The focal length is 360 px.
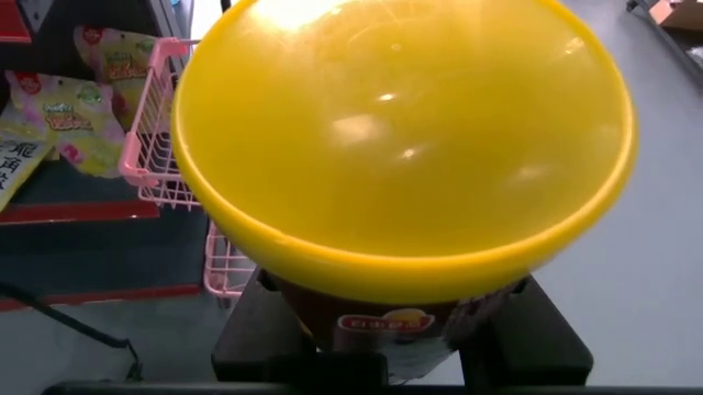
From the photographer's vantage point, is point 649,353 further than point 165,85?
Yes

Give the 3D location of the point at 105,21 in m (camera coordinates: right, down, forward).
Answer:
(-0.466, -0.336, 0.684)

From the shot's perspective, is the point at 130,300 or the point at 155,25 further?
the point at 130,300

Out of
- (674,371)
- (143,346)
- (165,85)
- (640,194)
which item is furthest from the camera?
(640,194)

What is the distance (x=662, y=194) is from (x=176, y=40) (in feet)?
6.481

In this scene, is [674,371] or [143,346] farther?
[674,371]

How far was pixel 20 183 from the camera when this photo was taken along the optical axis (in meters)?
0.685

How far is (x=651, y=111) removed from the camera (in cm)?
188.3

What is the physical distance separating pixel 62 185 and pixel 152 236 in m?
0.395

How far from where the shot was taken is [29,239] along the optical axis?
1038mm

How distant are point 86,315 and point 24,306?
0.150m

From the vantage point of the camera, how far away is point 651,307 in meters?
1.364

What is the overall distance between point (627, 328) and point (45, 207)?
1.756m

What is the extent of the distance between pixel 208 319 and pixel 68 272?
1.325 ft

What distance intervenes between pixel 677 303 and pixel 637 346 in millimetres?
277

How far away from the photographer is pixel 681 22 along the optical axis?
2.218 m

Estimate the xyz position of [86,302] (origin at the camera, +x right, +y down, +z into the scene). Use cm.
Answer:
(-76.1, 29.6, 103.6)

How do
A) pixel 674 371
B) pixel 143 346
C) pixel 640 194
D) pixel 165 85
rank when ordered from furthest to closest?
pixel 640 194
pixel 674 371
pixel 143 346
pixel 165 85

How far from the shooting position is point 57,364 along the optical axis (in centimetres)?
95.6

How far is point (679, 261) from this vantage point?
147.4cm

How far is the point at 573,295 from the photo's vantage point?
4.377 feet

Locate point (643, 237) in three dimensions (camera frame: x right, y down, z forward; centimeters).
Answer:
(119.6, 16.0, 150.0)

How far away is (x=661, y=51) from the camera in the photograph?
2110 millimetres
